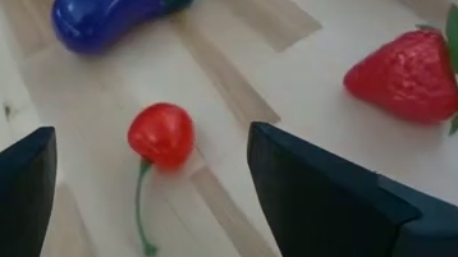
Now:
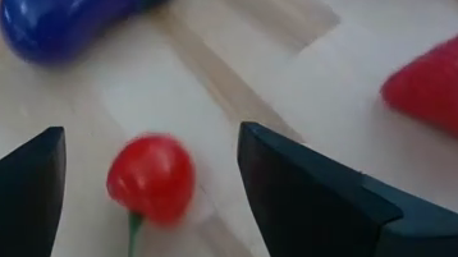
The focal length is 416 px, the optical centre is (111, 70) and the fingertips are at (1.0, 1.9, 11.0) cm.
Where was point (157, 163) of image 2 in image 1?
[165, 124]
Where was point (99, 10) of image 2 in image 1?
[128, 13]
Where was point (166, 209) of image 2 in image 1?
[170, 157]
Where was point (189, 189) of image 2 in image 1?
[189, 145]
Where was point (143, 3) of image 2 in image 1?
[164, 9]
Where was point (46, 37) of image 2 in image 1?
[87, 32]
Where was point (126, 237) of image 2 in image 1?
[136, 175]
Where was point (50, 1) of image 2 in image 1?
[91, 4]
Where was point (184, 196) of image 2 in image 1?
[184, 149]
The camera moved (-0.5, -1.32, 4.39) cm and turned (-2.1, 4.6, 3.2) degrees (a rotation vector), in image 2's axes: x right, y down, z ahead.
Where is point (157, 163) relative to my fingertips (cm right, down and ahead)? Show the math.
Match in image 1: (165, 124)
Lens distortion: small
Without the rotation = (165, 124) rotated by (2.1, -4.6, -3.2) degrees = (134, 106)
Shift in y = 106 - 163 = -57 px
Pixels from centre = 106 - 70 = 36 px
Depth = (focal length * move down - pixels from centre * move ahead) / shift = (416 * (-1.32) - 36 * 4.39) / (-57) = (-549.12 - 158.04) / (-57) = -707.16 / (-57) = 12.4 cm
Right of the camera = (x - centre x) * depth / focal length = (157 - 111) * 12.4 / 416 = 1.4 cm
Down from the camera = (y - centre y) * depth / focal length = (163 - 70) * 12.4 / 416 = 2.8 cm
Offset = (right, down, depth) - fingertips = (1.4, 2.8, 12.4) - (1.0, 1.9, 11.0) = (0.4, 0.9, 1.4) cm
Would closing now pinch that exact spot? maybe
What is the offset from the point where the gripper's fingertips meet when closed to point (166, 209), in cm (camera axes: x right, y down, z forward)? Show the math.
Match in image 1: (170, 157)
Lens distortion: small
Without the rotation = (170, 157) rotated by (2.1, -4.6, -3.2) degrees = (140, 138)
Shift in y = 138 - 209 = -71 px
Pixels from centre = 138 - 70 = 68 px
Depth = (focal length * move down - pixels from centre * move ahead) / shift = (416 * (-1.32) - 68 * 4.39) / (-71) = (-549.12 - 298.52) / (-71) = -847.64 / (-71) = 11.9 cm
Right of the camera = (x - centre x) * depth / focal length = (166 - 111) * 11.9 / 416 = 1.6 cm
Down from the camera = (y - centre y) * depth / focal length = (209 - 70) * 11.9 / 416 = 4.0 cm
Offset = (right, down, depth) - fingertips = (1.6, 4.0, 11.9) - (1.0, 1.9, 11.0) = (0.6, 2.1, 0.9) cm
Would closing now pinch that exact spot? no
